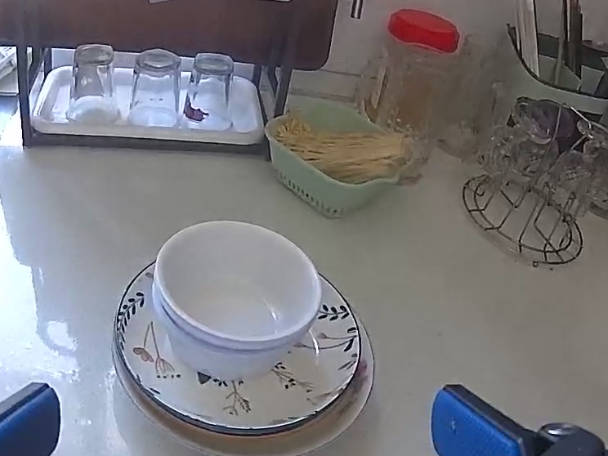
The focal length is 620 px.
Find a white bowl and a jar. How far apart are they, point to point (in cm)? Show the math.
White bowl: pixel (237, 283), depth ≈ 48.7 cm
Jar: pixel (409, 77), depth ≈ 69.7 cm
Gap across the image ≈ 30.7 cm
Depth gap = 69.7 - 48.7 = 21.0 cm
Distance = √(gap across the image² + depth gap²) = √(30.7² + 21.0²) = 37.2 cm
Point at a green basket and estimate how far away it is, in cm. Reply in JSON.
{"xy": [328, 194], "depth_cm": 61.6}
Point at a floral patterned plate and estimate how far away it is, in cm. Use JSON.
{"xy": [319, 368], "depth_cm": 46.1}
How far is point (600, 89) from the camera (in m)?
0.763
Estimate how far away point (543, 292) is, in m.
0.619
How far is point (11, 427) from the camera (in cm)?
11.2
